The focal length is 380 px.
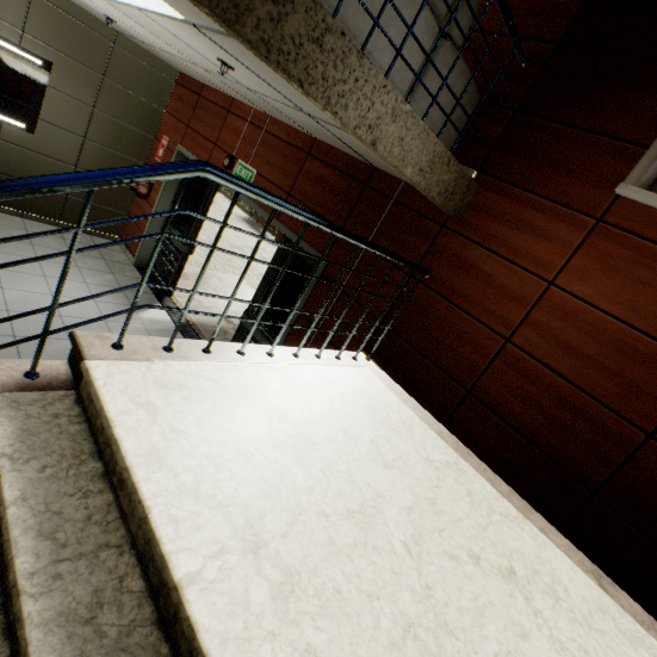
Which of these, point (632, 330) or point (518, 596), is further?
point (632, 330)

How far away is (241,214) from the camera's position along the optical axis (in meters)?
20.9

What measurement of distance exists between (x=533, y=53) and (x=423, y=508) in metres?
3.39

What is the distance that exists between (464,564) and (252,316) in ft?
13.0

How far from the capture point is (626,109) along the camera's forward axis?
2.50m

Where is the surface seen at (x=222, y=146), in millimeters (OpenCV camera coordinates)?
(-1531, -2642, 5557)

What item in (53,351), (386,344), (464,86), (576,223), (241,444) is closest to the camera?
(241,444)

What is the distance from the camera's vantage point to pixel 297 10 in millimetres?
1528

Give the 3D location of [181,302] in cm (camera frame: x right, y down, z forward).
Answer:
(-254, -46, 669)

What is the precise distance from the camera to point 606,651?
1.75m

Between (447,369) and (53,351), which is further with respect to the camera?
(53,351)

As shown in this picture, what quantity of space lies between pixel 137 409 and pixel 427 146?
2239mm

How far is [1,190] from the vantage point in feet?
4.15

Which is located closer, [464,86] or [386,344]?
[464,86]

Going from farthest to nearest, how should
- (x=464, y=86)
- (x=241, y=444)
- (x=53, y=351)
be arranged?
1. (x=53, y=351)
2. (x=464, y=86)
3. (x=241, y=444)

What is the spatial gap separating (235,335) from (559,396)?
158 inches

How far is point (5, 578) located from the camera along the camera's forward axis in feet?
3.97

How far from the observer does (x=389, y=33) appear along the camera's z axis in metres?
2.21

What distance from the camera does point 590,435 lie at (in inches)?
97.0

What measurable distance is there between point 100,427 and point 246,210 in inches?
868

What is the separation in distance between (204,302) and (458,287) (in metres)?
5.26

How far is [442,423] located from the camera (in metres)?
3.10

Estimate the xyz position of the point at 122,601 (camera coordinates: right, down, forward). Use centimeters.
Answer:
(-61, 82, 115)
